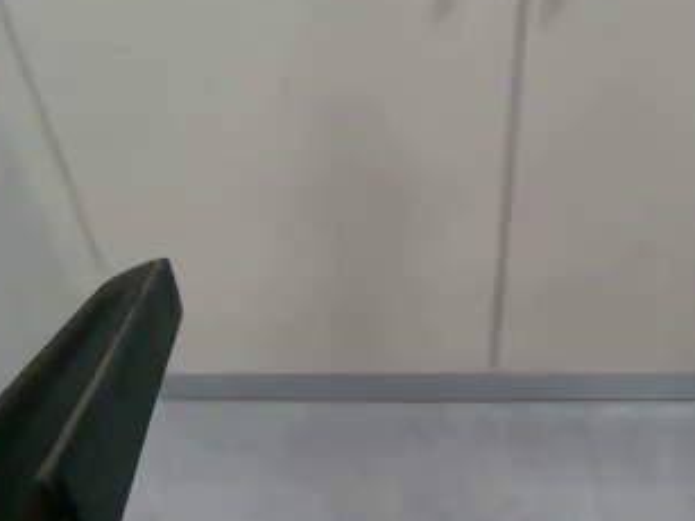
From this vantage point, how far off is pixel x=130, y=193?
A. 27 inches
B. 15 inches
A. 27 inches
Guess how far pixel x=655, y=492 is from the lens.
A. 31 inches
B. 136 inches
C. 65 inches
A. 31 inches
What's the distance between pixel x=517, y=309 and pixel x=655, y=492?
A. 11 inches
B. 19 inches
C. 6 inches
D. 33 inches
A. 11 inches
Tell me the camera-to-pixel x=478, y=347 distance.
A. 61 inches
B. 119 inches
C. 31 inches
C. 31 inches
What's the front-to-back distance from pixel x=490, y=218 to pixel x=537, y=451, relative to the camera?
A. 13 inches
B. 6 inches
B. 6 inches
